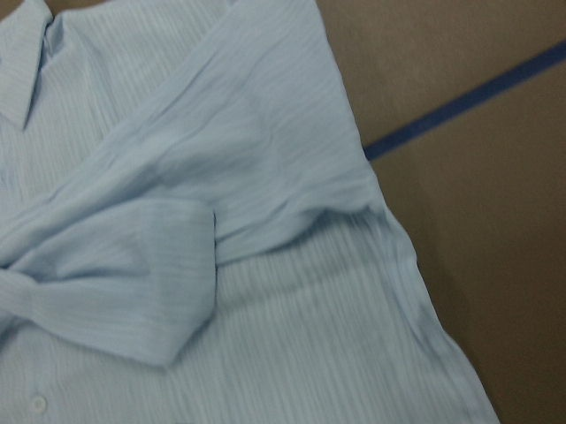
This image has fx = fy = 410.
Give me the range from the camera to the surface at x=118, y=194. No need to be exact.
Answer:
28 cm.
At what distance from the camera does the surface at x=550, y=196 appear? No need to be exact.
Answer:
21 cm.
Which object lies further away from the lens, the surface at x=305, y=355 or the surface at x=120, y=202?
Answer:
The surface at x=120, y=202.
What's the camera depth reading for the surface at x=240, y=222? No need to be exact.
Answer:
26 cm.
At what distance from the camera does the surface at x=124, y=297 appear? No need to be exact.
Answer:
27 cm.
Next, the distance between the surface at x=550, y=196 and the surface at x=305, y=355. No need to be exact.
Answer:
15 cm.
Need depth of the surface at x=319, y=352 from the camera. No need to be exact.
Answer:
23 cm.
